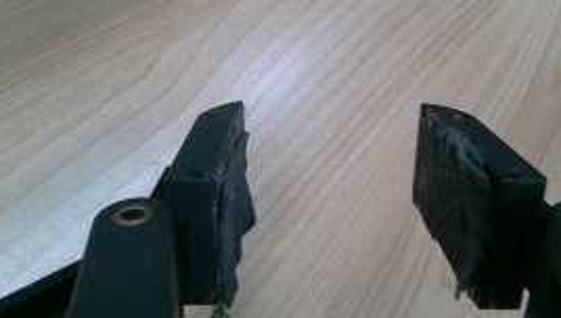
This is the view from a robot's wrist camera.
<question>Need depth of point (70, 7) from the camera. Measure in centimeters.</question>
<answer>16.4 cm</answer>
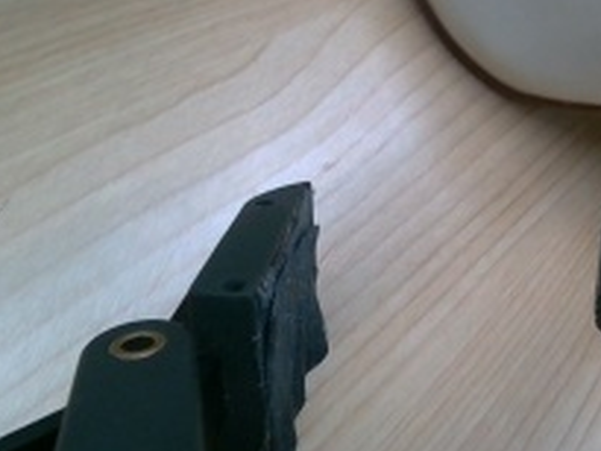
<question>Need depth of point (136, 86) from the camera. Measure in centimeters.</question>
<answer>15.0 cm</answer>
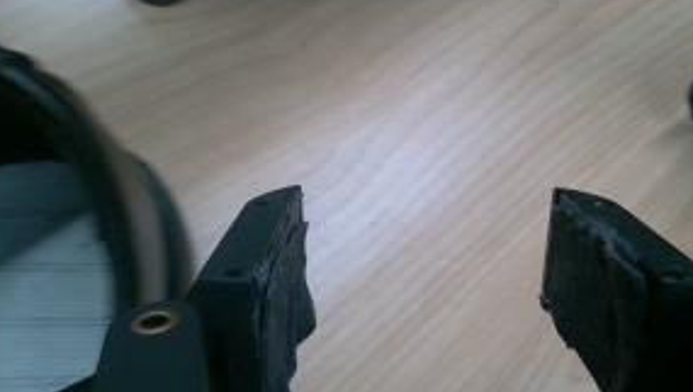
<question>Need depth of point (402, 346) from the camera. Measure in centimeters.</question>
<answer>18.9 cm</answer>
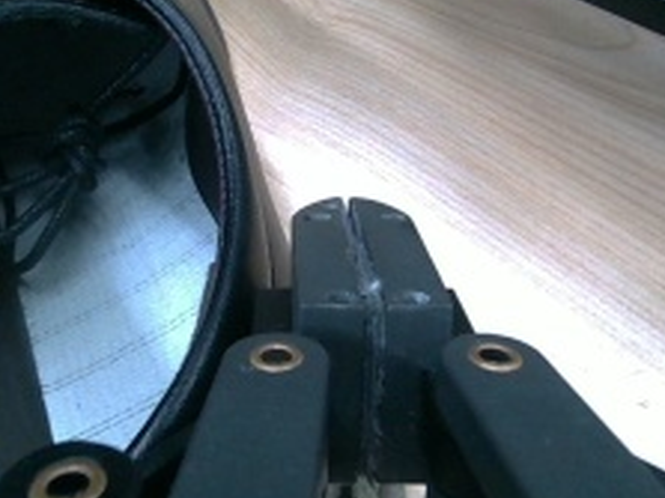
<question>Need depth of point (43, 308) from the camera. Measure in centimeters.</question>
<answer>19.8 cm</answer>
